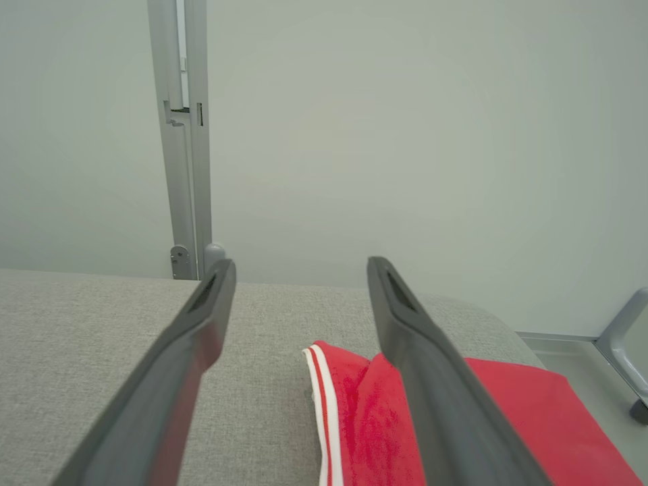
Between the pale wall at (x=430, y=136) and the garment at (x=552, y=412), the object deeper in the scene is the pale wall.
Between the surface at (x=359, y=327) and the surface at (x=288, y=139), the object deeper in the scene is the surface at (x=288, y=139).
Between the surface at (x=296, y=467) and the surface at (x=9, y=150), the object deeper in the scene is the surface at (x=9, y=150).
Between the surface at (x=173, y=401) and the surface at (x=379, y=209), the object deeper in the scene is the surface at (x=379, y=209).
